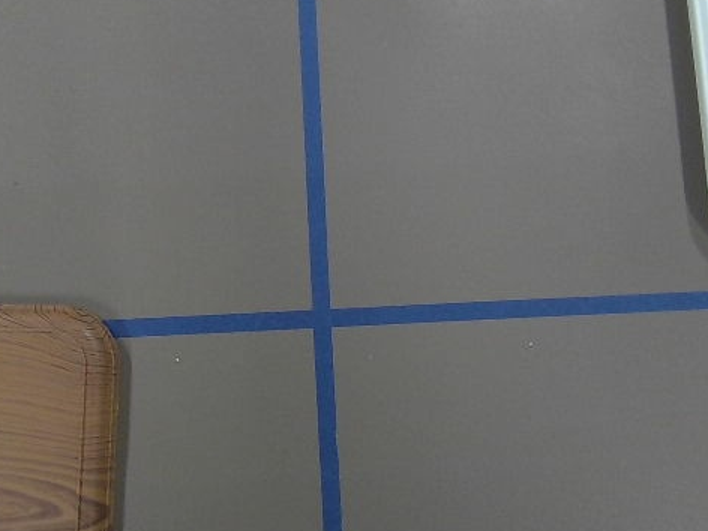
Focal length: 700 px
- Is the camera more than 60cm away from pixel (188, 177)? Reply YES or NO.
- NO
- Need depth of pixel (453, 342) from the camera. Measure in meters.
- Depth: 0.380m.
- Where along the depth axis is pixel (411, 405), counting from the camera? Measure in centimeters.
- I'd estimate 37.3cm.
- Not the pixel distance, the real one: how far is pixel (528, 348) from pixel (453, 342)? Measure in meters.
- 0.041m
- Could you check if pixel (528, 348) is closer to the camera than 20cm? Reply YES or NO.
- NO
